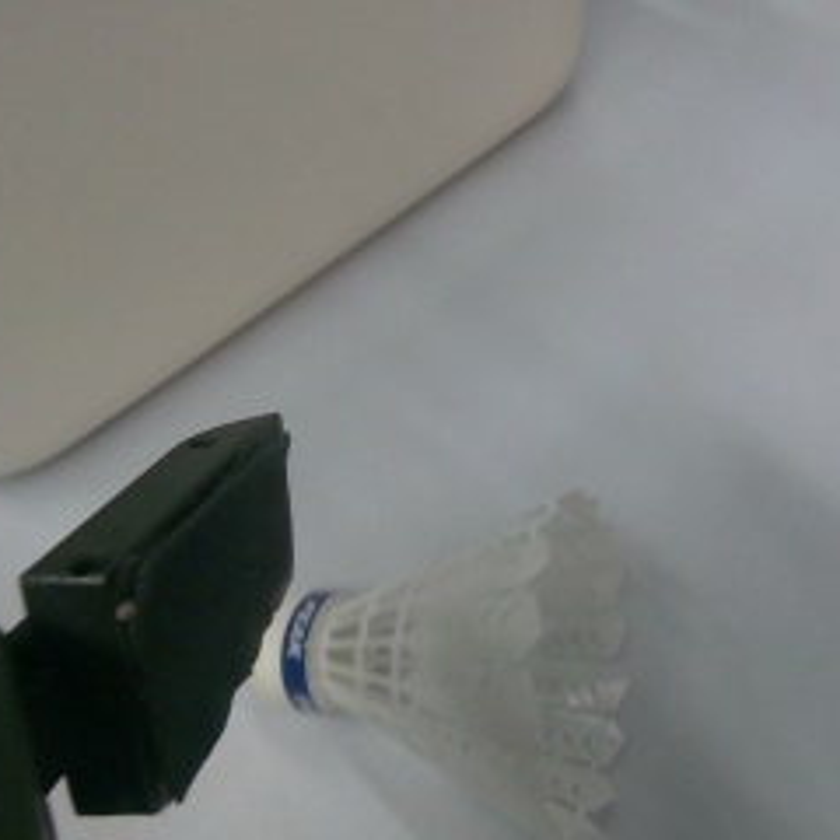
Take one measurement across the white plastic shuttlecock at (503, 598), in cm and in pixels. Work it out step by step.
True span ≈ 5.1 cm
Edge pixels: (423, 755), (551, 505)
Span in the image = √((551 − 423)² + (755 − 505)²) = 281 px
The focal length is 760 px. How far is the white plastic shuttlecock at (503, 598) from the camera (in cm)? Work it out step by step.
Depth = focal length × true span ÷ span in the image = 760 × 5.1 ÷ 281 = 13.8 cm
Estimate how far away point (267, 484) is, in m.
0.086
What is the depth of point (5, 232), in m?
0.151
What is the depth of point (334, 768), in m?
0.166
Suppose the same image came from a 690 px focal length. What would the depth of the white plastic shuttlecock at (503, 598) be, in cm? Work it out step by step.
Depth = focal length × true span ÷ span in the image = 690 × 5.1 ÷ 281 = 12.5 cm
